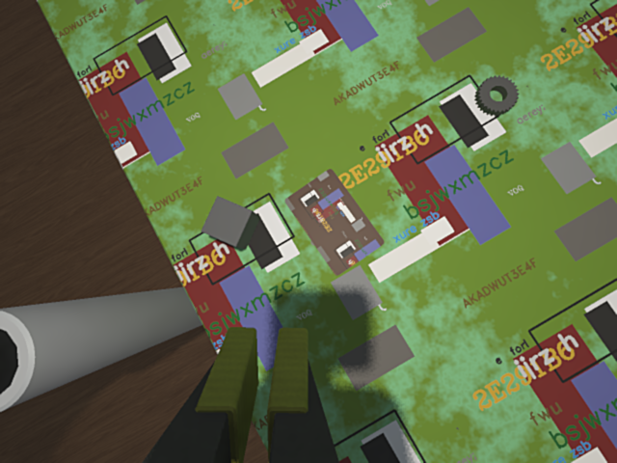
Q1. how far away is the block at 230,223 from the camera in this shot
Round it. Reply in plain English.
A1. The block at 230,223 sits 27 centimeters from the camera.

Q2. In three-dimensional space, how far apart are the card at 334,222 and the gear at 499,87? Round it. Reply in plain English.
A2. The distance from the card at 334,222 to the gear at 499,87 is 20 centimeters.

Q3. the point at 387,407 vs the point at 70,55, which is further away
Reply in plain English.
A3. Ranking the point at 387,407 and the point at 70,55 by depth, the farther comes out as the point at 70,55.

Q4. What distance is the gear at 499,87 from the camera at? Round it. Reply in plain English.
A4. The camera depth at the gear at 499,87 is 29 centimeters.

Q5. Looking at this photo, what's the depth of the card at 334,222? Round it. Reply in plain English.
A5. The estimated depth of the card at 334,222 from the camera is 29 centimeters.

